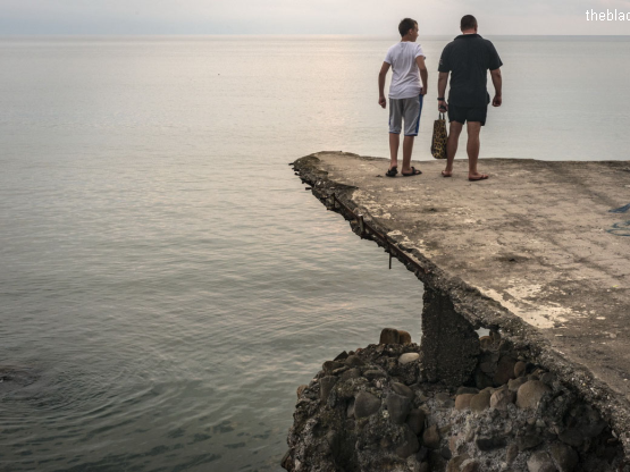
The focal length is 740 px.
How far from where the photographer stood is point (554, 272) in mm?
6154

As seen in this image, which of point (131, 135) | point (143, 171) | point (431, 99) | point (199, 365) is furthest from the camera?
point (431, 99)

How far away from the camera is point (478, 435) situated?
652cm

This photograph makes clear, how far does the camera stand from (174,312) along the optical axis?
1381 centimetres

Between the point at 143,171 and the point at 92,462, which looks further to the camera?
the point at 143,171

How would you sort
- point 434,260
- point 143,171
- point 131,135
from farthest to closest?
point 131,135 → point 143,171 → point 434,260

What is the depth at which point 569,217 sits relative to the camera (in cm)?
777

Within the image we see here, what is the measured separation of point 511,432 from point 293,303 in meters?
8.45

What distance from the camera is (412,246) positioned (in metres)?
6.81

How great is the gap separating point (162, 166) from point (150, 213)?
8.31 m

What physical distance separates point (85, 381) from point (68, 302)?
404 cm

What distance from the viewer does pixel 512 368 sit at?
7965 millimetres

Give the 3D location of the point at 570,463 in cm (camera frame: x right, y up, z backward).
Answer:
(200, -178, -580)

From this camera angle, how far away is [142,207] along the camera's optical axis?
2259cm

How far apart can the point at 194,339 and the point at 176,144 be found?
24.3 metres

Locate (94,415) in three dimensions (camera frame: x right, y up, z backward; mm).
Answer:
(-2864, -2341, -9726)

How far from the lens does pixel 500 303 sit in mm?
5588

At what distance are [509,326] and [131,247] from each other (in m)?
14.3

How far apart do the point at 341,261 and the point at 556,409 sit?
36.8ft

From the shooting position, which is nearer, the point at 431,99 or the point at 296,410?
the point at 296,410

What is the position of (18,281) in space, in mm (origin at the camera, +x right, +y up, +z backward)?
(-6160, -956, -15566)

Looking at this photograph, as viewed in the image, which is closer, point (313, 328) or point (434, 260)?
point (434, 260)

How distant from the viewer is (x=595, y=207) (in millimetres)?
8203
